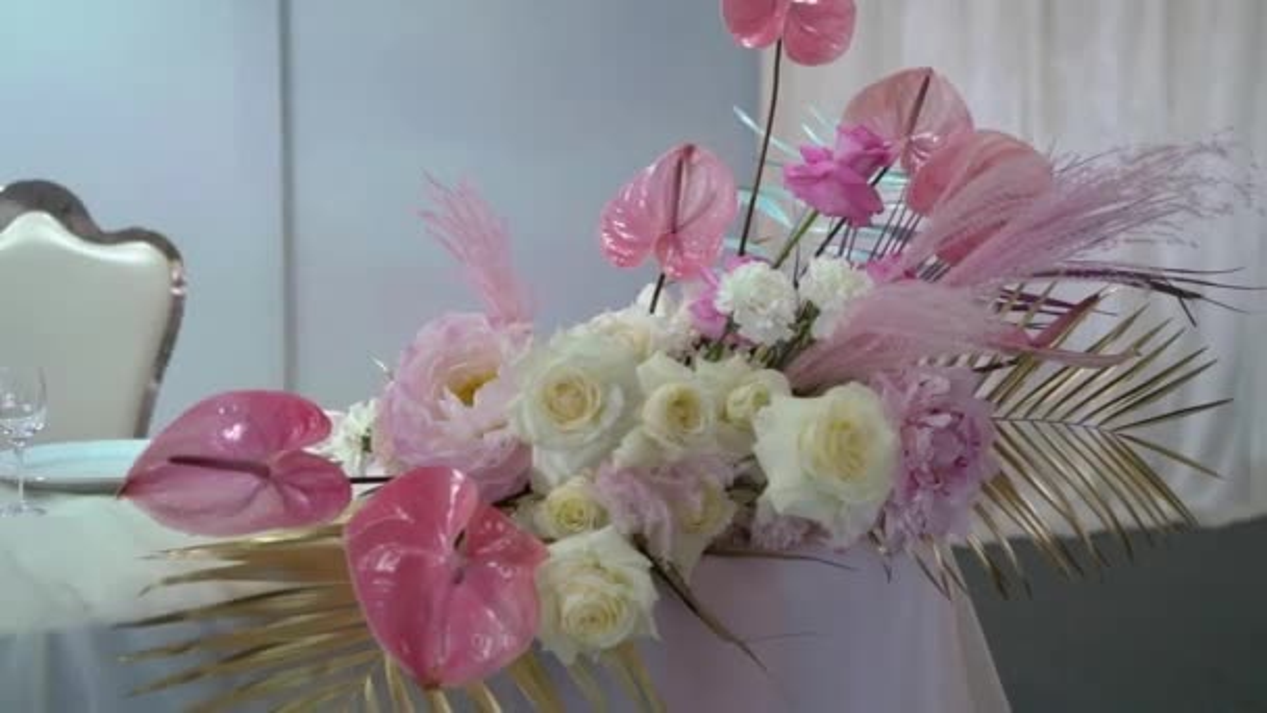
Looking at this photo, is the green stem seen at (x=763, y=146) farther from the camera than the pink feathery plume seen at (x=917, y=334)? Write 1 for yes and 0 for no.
1
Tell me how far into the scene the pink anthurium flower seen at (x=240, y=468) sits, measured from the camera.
around 0.994 meters
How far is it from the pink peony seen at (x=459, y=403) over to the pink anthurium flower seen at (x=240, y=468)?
around 0.146 meters
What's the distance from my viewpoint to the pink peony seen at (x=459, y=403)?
around 1.087 meters
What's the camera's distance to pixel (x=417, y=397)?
around 1.093 meters
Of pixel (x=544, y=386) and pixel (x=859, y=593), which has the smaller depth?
pixel (x=544, y=386)
